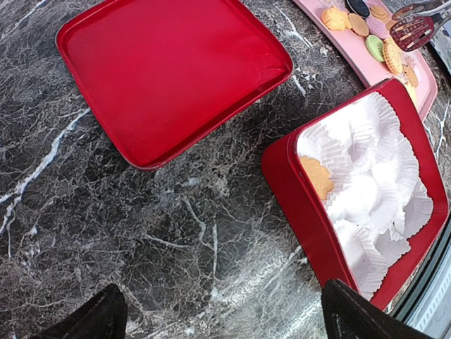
Ignoring sideways offset, the red box seen at (x=299, y=201) is ahead of the fingertips along the gripper's pointing direction by 89 millimeters.
In the wrist camera view, aligning the jaws with the pink tray seen at (x=370, y=70) takes a move of 200 millimeters right and 102 millimeters up.
With the gripper as reference, the red box seen at (x=299, y=201) sits to the right.
The lateral correction needed for the red lid is to the left.
To line the gripper up with the green cookie, it needs to move 222 millimeters right.
